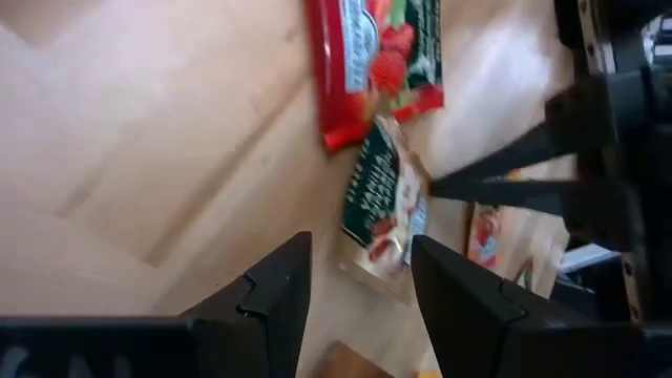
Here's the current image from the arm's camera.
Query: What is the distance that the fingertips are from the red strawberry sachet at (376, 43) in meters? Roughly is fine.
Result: 0.07 m.
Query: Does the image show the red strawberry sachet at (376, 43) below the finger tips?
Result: No.
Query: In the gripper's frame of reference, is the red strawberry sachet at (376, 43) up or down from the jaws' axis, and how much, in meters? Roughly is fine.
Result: Up 0.06 m.
